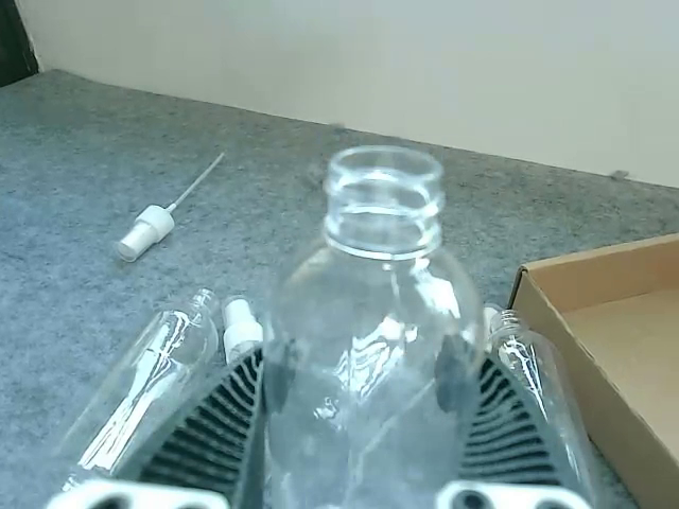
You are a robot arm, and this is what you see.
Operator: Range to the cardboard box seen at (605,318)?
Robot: 11.0in
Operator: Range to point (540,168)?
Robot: 17.0in
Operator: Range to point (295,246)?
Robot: 13.5in
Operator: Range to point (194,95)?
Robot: 22.6in
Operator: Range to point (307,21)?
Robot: 18.2in
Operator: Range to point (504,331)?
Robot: 9.5in
